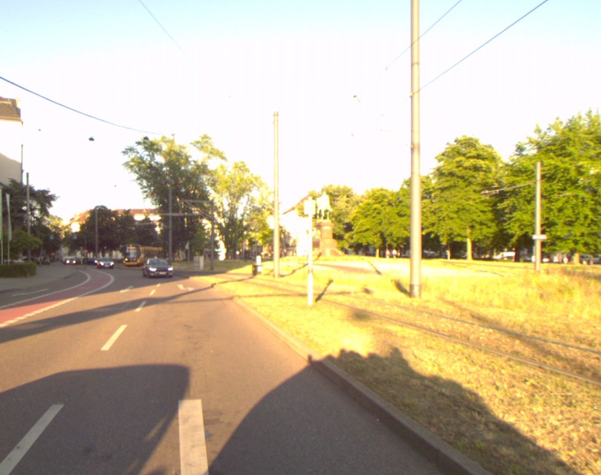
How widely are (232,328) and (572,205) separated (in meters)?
51.6

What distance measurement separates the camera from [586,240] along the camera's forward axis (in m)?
56.7

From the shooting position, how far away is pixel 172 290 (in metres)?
22.1

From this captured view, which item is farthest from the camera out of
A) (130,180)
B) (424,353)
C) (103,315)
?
(130,180)

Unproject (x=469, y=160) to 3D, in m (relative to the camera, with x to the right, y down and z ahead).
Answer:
(19.09, -9.19, 64.25)

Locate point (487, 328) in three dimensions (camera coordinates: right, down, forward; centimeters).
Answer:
(392, 208, 1174)

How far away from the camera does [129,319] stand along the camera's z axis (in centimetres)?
1180

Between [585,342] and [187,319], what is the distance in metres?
8.24

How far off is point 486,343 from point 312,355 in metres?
4.13

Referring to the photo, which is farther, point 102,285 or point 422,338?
point 102,285

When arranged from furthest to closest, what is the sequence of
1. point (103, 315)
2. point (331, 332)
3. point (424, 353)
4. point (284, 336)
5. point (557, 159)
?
point (557, 159), point (103, 315), point (331, 332), point (284, 336), point (424, 353)

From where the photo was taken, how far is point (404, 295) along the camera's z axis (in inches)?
783

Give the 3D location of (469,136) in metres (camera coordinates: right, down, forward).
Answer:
(19.12, -12.20, 64.89)

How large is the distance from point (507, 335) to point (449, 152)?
5839 cm

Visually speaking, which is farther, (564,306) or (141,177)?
(141,177)

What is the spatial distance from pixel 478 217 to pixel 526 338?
184 feet

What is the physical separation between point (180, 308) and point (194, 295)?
15.4ft

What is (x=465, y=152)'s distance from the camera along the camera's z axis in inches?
2674

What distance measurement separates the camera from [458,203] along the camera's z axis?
64.8 metres

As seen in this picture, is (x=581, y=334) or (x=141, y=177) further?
(x=141, y=177)

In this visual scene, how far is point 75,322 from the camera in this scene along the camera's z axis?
444 inches

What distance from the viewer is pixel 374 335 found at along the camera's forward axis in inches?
377

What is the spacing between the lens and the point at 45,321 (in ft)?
36.9
